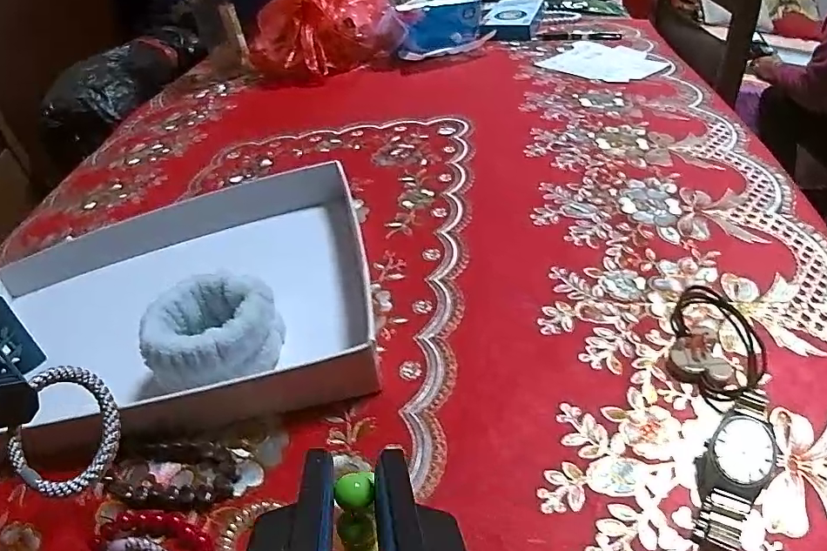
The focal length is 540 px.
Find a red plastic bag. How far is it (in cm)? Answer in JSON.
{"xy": [329, 28], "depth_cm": 67.2}
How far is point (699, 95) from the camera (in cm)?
45.3
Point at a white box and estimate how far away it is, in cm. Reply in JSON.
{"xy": [285, 228], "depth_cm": 40.7}
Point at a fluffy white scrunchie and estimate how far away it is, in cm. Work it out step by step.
Pixel: (242, 338)
Opposite edges: (139, 344), (277, 313)
Apparent size = sqrt((277 - 139)^2 + (344 - 313)^2) = 141 px
True size ≈ 7.4 cm
Depth = focal length * true size / apparent size = 540 * 7.4 / 141 = 28.3 cm
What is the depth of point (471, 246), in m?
0.342
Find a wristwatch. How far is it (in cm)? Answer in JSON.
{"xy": [736, 467], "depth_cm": 17.5}
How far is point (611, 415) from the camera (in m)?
0.226
